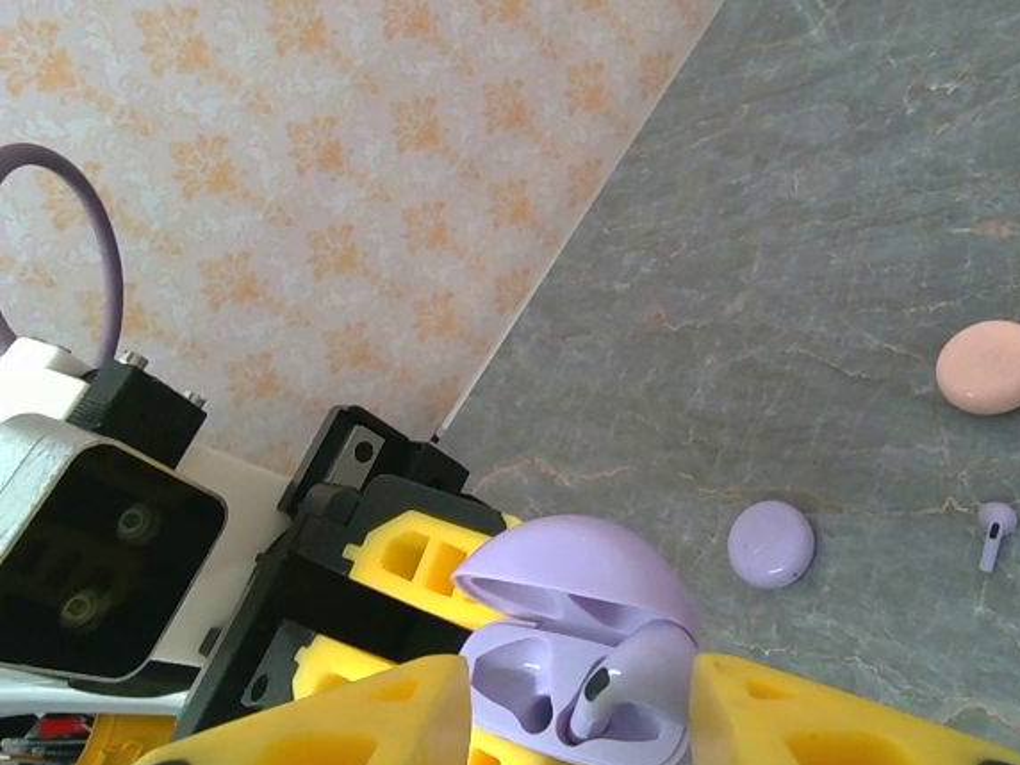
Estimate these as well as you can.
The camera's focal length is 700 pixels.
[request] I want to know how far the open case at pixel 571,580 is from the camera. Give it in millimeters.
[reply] The open case at pixel 571,580 sits about 115 mm away.
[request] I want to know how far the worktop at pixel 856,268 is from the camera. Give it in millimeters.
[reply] The worktop at pixel 856,268 sits about 441 mm away.
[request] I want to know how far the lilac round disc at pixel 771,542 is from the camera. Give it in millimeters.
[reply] The lilac round disc at pixel 771,542 sits about 381 mm away.
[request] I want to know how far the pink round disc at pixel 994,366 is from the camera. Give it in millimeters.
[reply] The pink round disc at pixel 994,366 sits about 337 mm away.
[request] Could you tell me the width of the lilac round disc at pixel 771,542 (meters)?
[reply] Just about 0.048 m.
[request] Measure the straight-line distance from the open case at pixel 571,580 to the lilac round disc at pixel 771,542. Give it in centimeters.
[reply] Roughly 28.9 cm in a straight line.
